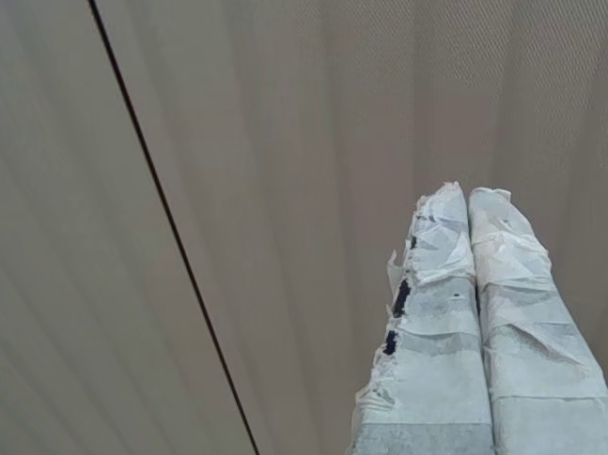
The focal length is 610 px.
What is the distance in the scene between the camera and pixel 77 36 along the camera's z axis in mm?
318

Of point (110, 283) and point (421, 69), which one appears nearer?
point (421, 69)

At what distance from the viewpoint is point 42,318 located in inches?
19.22

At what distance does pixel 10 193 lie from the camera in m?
0.40

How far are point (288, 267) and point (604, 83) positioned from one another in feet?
0.73

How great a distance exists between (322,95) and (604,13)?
14.0 centimetres

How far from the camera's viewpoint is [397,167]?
0.34 m

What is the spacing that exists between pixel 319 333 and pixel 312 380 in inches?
2.50

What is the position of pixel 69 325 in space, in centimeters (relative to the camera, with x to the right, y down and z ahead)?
(-17.0, 7.4, 48.9)

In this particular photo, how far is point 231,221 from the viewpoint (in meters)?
0.39

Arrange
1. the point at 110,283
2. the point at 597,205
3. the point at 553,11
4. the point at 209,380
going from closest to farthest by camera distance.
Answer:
the point at 553,11
the point at 597,205
the point at 110,283
the point at 209,380

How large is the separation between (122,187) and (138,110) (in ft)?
0.19

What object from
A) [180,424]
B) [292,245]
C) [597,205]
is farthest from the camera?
[180,424]

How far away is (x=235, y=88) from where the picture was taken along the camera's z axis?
32.2 centimetres

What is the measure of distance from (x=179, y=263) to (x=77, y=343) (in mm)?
141

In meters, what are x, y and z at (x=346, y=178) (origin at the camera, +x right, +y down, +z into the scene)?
(0.026, -0.027, 0.348)

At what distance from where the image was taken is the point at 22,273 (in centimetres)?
45.5

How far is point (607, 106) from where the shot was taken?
28.9cm

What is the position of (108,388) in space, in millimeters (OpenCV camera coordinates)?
(-159, 137, 544)

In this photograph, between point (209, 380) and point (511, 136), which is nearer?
point (511, 136)

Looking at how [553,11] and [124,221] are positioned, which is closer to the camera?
[553,11]

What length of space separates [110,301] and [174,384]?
104 mm

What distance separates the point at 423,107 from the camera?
309mm
